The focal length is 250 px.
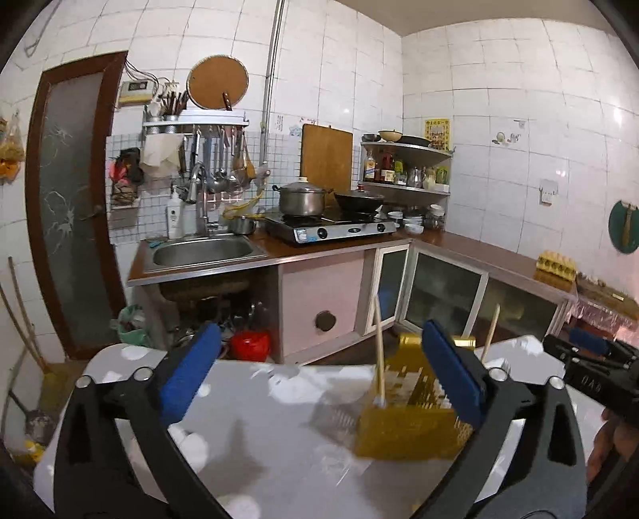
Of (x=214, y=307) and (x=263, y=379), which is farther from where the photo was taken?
(x=214, y=307)

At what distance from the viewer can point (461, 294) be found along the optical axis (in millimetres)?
1268

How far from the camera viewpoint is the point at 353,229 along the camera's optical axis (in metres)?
1.288

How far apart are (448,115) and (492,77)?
56.4 cm

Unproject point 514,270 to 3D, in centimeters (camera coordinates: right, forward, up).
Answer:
(103.6, 100.5, -8.5)

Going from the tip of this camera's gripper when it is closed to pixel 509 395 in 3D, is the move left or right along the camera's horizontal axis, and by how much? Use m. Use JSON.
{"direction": "right", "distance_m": 0.060}

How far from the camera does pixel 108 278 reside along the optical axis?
1.038 metres

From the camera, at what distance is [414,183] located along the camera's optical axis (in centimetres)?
172.5

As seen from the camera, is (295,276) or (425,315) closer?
(295,276)

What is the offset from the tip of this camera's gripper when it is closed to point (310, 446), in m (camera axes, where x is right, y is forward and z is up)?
(-0.012, 0.130, -0.227)

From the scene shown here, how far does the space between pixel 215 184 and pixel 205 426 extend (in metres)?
1.168

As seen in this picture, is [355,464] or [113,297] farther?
[113,297]

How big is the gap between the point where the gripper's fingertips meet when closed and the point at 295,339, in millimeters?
1206

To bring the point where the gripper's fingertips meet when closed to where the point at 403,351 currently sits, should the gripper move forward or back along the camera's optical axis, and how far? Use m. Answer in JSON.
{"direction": "forward", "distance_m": 0.138}

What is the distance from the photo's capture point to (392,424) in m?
0.213

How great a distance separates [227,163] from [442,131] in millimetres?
1686

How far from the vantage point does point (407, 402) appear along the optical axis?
0.290 meters

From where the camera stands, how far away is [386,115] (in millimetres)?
1871

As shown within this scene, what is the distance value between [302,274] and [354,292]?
16.31 inches

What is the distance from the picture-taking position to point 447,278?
134.2 centimetres

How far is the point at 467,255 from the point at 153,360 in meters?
1.434

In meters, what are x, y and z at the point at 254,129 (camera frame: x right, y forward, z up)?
(-0.389, 1.306, 0.748)

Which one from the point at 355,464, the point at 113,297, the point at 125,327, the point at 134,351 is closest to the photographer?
the point at 355,464

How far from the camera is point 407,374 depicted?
27.7 centimetres

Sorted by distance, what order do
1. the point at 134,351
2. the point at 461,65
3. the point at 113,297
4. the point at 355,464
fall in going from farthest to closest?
the point at 461,65 > the point at 113,297 > the point at 134,351 > the point at 355,464

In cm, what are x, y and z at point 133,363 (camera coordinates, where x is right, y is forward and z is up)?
(-35.0, 33.1, -20.6)

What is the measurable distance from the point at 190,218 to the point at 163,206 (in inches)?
7.04
